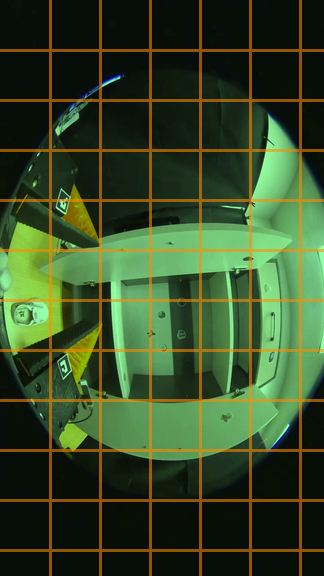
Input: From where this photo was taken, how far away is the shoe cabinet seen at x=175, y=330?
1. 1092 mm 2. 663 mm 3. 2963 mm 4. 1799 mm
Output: 2.
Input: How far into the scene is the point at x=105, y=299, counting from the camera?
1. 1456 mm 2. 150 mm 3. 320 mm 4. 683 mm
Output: 4.
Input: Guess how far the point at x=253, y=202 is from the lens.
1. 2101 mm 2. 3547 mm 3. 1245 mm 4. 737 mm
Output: 4.
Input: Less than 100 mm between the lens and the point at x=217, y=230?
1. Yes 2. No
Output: 2.
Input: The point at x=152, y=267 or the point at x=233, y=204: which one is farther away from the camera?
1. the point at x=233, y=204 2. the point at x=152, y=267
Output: 1.
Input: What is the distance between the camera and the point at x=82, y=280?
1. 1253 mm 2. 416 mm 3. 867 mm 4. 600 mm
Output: 2.
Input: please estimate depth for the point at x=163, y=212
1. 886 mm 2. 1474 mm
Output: 1.
